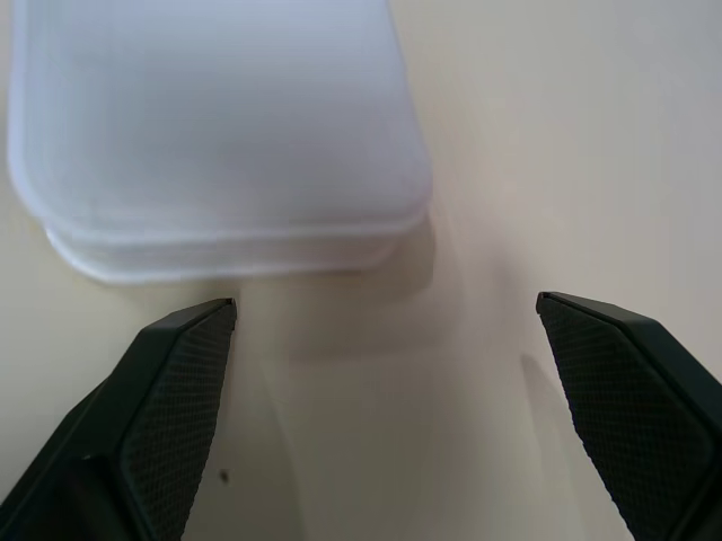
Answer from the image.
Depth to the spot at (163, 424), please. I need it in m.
~0.064 m.
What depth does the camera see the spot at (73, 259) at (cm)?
~9.3 cm.
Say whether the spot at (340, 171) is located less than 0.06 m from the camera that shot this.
No.
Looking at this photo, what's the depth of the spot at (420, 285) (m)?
~0.117 m.
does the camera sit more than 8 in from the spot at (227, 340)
No.
